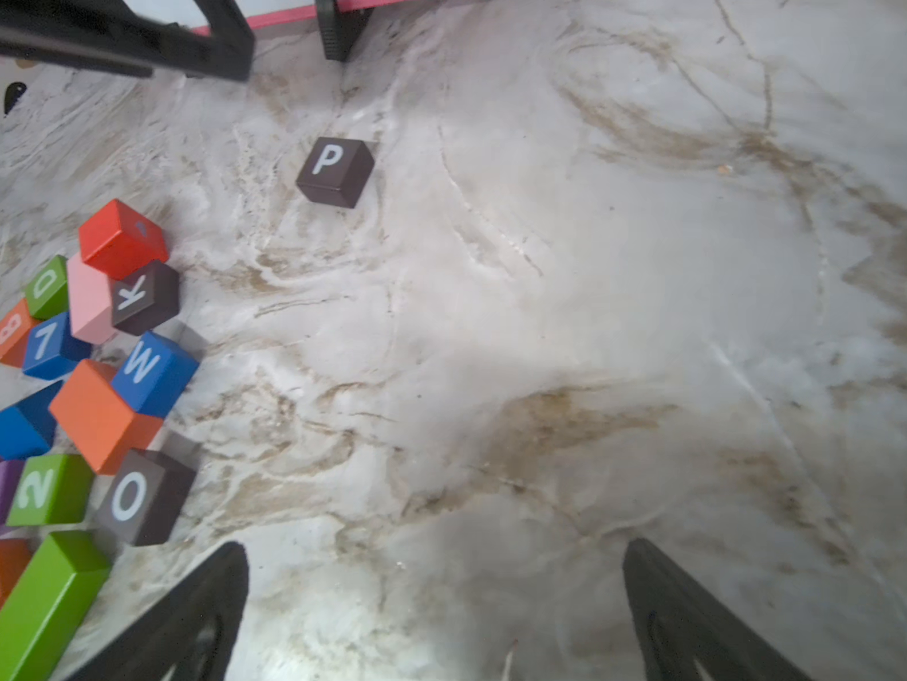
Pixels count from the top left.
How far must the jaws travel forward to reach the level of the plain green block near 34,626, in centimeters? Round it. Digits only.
3
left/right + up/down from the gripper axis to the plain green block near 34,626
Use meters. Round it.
left 0.16, down 0.08
